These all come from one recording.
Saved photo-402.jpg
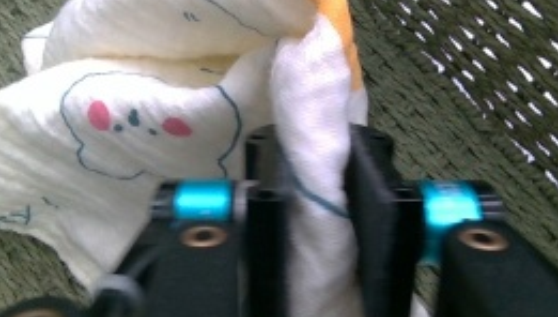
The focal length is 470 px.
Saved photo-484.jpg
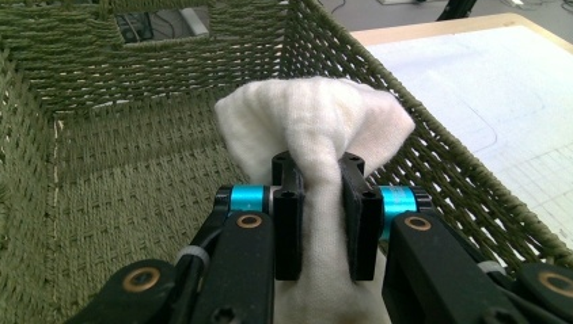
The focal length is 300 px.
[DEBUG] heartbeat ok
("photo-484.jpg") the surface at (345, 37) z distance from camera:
237 millimeters
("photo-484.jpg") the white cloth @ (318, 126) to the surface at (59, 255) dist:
225 millimeters
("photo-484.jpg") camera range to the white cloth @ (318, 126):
104 millimeters
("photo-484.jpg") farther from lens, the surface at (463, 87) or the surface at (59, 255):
the surface at (463, 87)
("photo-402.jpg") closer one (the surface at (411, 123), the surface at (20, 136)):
the surface at (20, 136)
